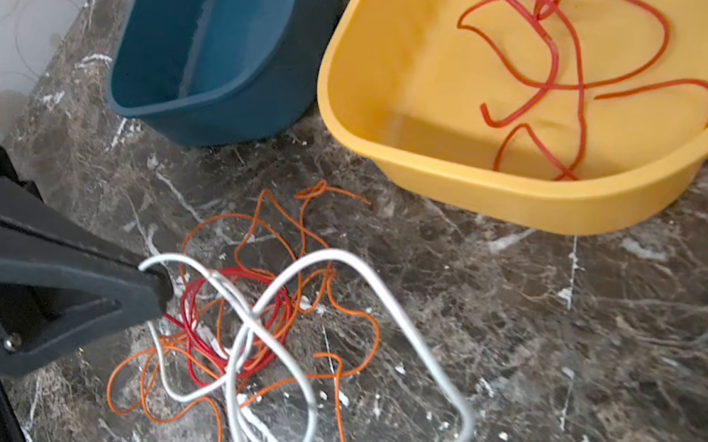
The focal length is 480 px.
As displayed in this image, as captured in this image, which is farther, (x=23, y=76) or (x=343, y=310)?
(x=23, y=76)

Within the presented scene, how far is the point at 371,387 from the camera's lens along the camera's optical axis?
0.242m

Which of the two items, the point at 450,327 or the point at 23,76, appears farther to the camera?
the point at 23,76

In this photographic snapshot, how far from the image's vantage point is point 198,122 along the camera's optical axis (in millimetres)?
304

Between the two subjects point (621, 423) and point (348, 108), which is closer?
point (621, 423)

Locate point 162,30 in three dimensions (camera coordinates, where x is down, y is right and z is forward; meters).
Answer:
(-0.146, -0.158, 0.381)

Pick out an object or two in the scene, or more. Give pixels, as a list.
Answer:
- orange cable [215,377]
- red cable [201,302]

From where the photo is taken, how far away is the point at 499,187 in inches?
7.39

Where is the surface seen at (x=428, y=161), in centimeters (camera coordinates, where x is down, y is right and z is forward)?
(-2.1, 2.7, 20.3)

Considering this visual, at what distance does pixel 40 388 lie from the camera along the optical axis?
1.110 ft

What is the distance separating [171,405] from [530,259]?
0.727ft

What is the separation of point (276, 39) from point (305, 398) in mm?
186

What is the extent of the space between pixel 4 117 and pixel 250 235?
0.505 meters

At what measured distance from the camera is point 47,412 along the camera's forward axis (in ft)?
1.066

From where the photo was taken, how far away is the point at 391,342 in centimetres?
24.8

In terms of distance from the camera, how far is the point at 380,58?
278 millimetres

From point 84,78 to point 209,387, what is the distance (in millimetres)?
389

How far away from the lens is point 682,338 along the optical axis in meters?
0.208
